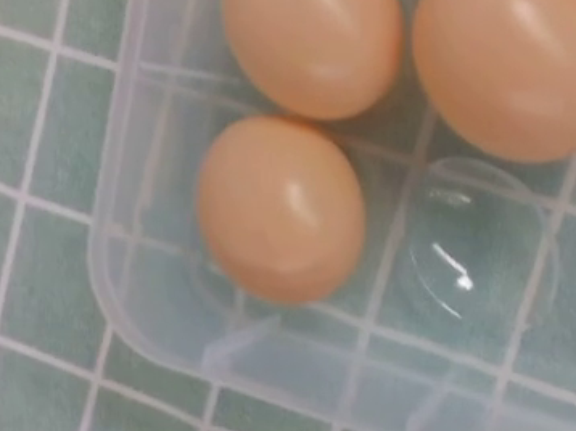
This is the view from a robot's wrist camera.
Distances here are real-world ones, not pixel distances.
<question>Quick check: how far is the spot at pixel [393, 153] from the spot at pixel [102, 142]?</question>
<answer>88 millimetres</answer>
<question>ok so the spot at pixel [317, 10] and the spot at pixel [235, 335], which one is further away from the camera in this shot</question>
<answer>the spot at pixel [235, 335]</answer>
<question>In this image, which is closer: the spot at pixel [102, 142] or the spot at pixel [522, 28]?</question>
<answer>the spot at pixel [522, 28]</answer>
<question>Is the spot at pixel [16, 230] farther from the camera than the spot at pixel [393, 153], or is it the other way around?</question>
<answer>the spot at pixel [16, 230]</answer>
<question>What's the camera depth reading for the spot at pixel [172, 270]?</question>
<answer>284 millimetres</answer>
